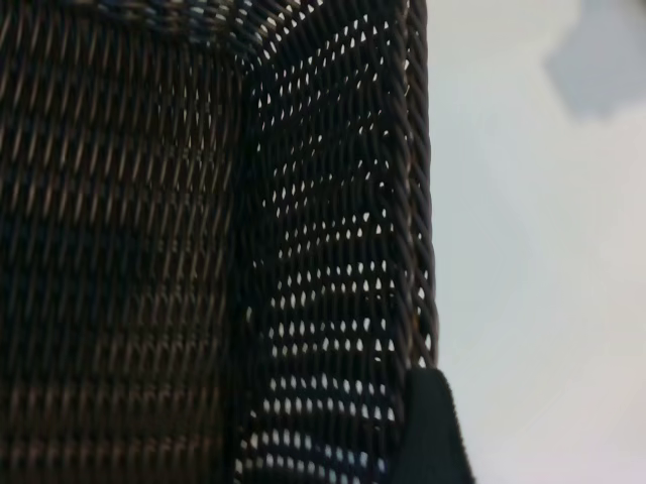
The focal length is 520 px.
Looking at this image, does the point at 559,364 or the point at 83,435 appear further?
the point at 559,364

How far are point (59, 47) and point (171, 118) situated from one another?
53 millimetres

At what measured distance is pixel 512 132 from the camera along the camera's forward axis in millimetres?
314

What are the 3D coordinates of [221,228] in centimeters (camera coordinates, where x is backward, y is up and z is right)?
(-24.3, 0.0, -5.0)

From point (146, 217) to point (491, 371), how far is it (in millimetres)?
195

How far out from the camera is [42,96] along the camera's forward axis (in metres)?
0.219

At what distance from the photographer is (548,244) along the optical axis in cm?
31.5

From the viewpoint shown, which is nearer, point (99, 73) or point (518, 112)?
point (99, 73)

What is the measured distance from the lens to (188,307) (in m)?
0.232

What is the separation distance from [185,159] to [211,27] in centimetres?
6.4

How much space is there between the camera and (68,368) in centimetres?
20.9

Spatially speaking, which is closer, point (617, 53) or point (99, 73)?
point (99, 73)

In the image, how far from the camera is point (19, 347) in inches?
7.99

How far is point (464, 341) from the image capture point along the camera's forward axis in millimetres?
278

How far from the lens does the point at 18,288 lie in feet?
0.675

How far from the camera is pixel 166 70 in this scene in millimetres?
242

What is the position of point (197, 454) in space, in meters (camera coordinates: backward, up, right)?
(-0.224, -0.096, -0.056)

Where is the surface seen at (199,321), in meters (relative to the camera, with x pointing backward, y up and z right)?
(-0.233, -0.041, -0.058)

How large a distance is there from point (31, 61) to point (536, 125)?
0.273m

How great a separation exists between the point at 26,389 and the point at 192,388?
0.063 meters

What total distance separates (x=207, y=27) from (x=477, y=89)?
157mm
